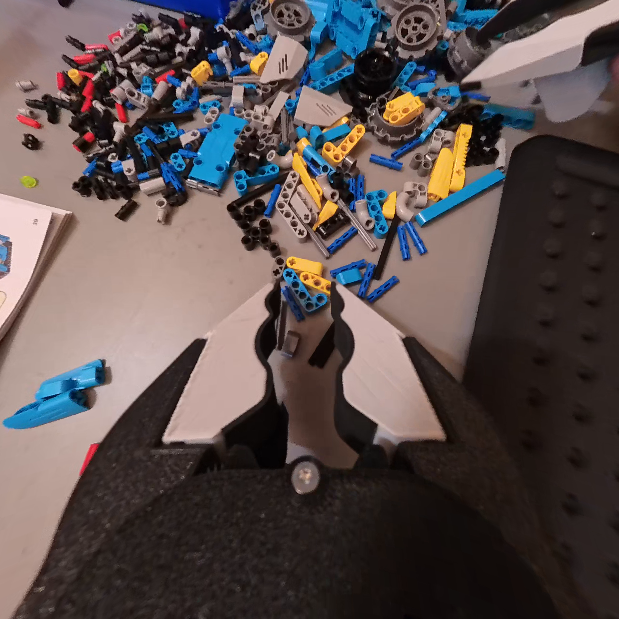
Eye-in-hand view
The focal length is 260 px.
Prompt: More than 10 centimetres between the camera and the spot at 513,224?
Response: Yes.

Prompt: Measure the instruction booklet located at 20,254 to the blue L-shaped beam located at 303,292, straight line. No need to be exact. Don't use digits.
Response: Eighteen centimetres.

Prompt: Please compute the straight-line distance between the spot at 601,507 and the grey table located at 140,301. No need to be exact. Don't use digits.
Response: Twenty-seven centimetres.

